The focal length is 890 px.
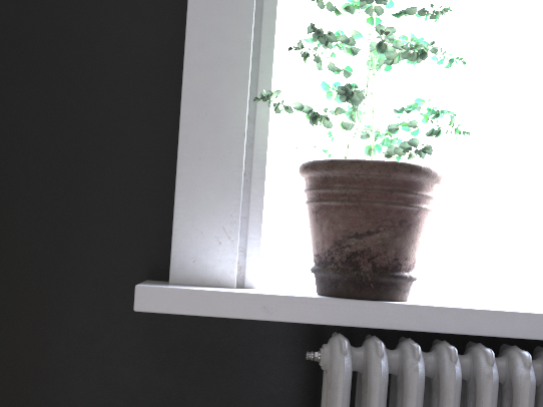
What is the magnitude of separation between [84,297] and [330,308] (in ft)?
2.37

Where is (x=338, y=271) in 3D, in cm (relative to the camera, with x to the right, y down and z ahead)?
(17, 17, 224)

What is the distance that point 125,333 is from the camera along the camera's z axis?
2.47m

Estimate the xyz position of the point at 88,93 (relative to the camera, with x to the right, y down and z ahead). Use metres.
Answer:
(-0.52, -0.31, 2.50)

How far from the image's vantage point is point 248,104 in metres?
2.43

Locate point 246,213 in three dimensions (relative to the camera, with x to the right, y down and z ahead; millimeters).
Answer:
(-67, 26, 2419)

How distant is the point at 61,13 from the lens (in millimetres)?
2508

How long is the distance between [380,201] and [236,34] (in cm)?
60

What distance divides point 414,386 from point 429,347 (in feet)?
1.35

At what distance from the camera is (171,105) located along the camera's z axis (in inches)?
98.9

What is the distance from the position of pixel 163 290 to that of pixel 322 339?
0.54 metres

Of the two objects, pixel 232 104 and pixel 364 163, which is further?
pixel 232 104

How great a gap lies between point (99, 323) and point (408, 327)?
0.86 metres

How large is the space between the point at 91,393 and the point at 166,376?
220mm

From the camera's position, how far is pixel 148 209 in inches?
98.3

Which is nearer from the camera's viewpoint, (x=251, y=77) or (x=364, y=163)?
(x=364, y=163)

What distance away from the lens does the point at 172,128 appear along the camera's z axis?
8.24ft

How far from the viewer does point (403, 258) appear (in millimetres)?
2249

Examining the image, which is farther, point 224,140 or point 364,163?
point 224,140

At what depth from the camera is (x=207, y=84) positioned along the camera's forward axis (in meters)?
2.38

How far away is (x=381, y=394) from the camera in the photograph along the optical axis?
83.3 inches
